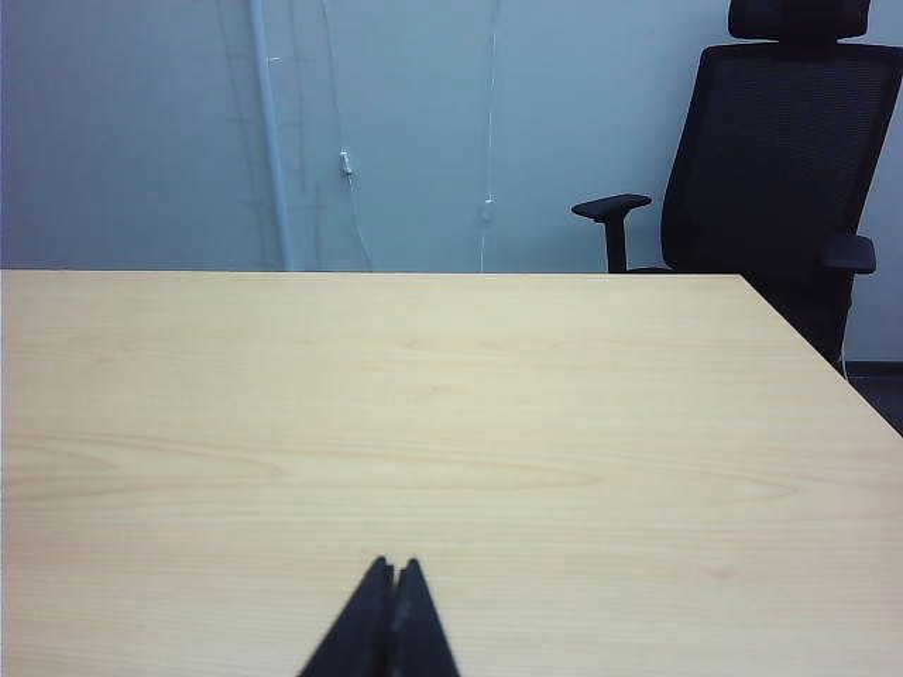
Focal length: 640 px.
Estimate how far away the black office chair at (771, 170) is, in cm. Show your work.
Physical span: about 45.4 cm
Edge pixels: (677, 158), (868, 184)
Apparent span = sqrt((868 - 677)^2 + (184 - 158)^2) = 193 px
Depth = focal length * physical span / apparent span = 640 * 45.4 / 193 = 150.5 cm
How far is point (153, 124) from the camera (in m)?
1.929
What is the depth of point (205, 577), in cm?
32.7
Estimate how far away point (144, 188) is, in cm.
201.4
